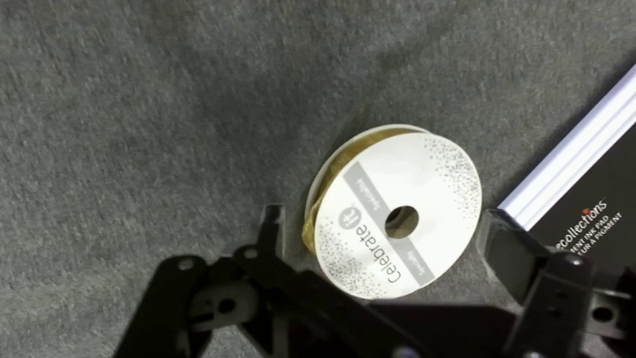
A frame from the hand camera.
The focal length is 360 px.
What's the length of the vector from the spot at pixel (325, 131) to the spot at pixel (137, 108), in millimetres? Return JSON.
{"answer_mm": 97}
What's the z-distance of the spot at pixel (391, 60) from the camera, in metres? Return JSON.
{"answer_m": 0.197}
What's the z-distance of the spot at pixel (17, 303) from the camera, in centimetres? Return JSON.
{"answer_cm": 20.4}
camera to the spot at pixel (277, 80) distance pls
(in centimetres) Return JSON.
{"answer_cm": 18.9}
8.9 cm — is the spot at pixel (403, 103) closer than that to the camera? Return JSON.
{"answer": false}
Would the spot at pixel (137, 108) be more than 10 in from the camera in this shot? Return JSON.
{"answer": false}
